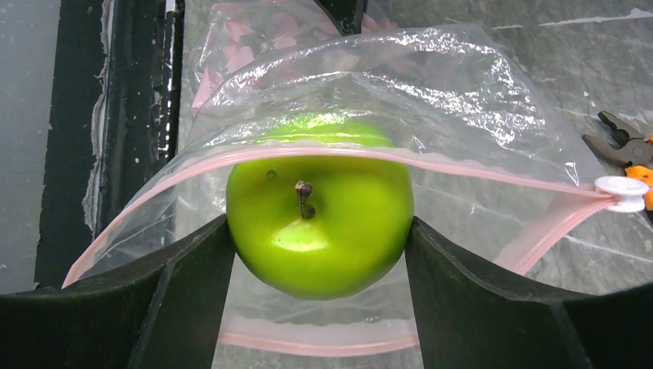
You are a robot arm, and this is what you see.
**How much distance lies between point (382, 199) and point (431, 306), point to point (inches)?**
About 1.5 inches apart.

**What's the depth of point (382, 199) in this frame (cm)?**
Approximately 11.6 centimeters.

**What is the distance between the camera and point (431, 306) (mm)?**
About 107 millimeters.

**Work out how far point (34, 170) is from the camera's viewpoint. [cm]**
Roughly 30.4 centimeters from the viewpoint.

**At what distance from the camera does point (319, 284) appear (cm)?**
Roughly 11.5 centimeters from the viewpoint.

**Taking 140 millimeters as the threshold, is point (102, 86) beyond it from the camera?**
yes

